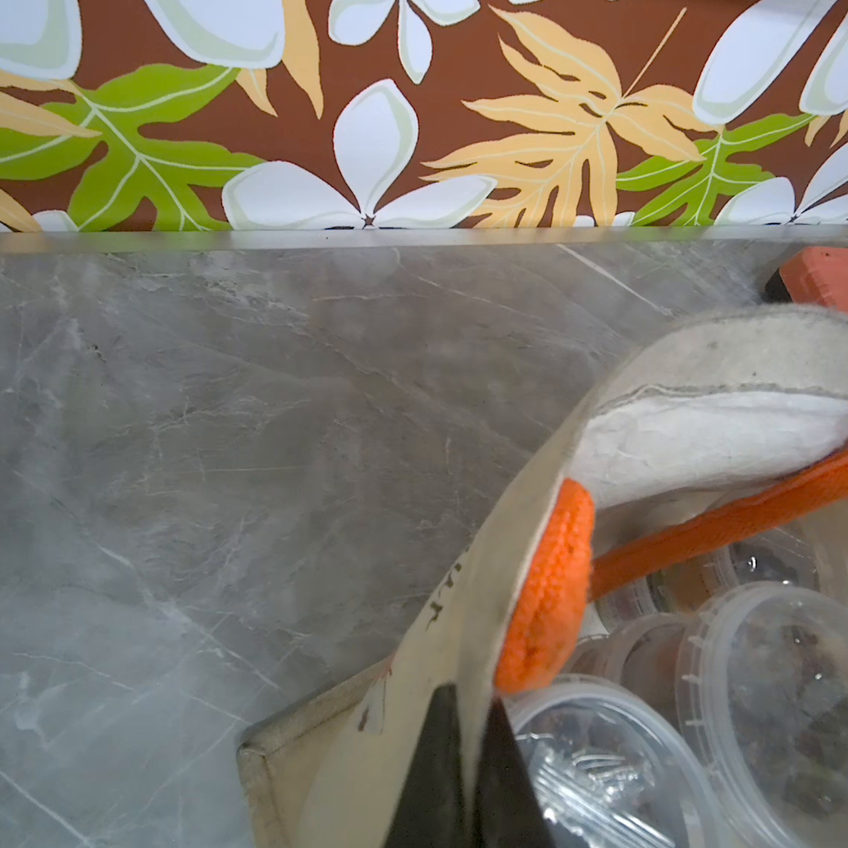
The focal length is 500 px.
Q: What left-right and up-down translation of the end effector aligns it with the canvas bag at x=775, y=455, leaving depth alone?
A: right 10.6 cm, up 0.6 cm
Q: Along the approach direction, how far is the canvas bag past the fingertips?
A: approx. 8.7 cm
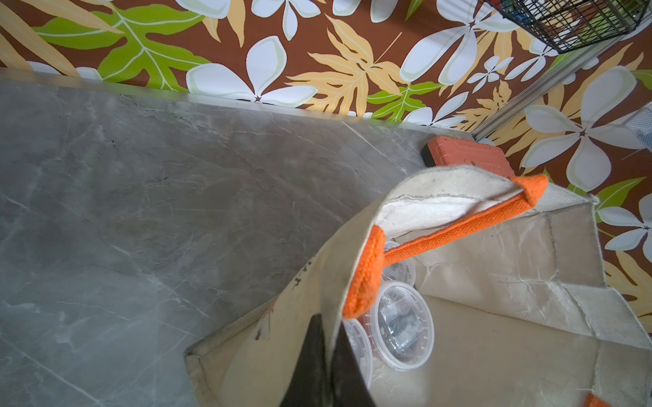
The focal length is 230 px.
Q: What left-right and up-down translation of the end effector aligns it with the canvas bag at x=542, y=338, leaving depth alone?
A: right 22.2 cm, down 13.4 cm
Q: Along the approach direction, how far is the canvas bag past the fingertips?
A: approx. 8.6 cm
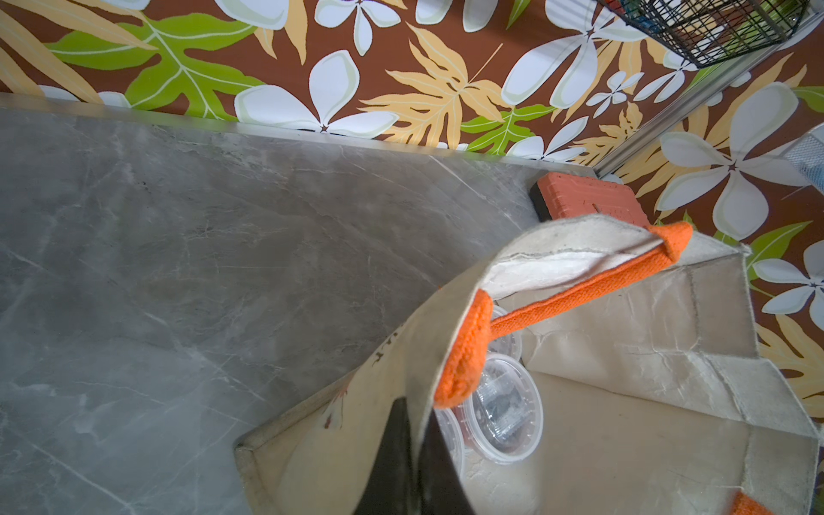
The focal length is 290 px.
Q: What left-right and up-down translation of the end effector aligns it with the canvas bag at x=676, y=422, leaving depth alone?
A: right 22.1 cm, down 13.7 cm
Q: Along the approach direction, how far is the canvas bag past the fingertips?
A: approx. 9.2 cm
